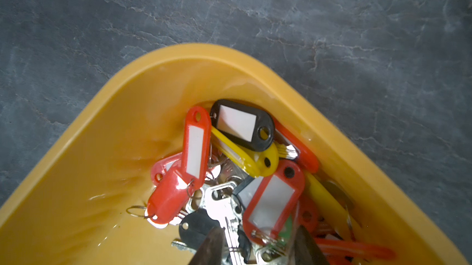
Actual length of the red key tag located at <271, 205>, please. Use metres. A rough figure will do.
Probably 0.05m.
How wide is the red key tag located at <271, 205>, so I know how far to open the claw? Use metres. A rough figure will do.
Something like 0.02m.
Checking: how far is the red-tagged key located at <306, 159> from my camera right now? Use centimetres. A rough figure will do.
The red-tagged key located at <306, 159> sits about 10cm away.
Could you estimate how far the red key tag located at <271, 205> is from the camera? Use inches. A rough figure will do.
I'd say 4in.
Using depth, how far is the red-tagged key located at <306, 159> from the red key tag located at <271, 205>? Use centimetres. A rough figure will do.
My estimate is 3cm.
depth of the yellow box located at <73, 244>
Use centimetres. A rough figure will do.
The yellow box located at <73, 244> sits about 12cm away.
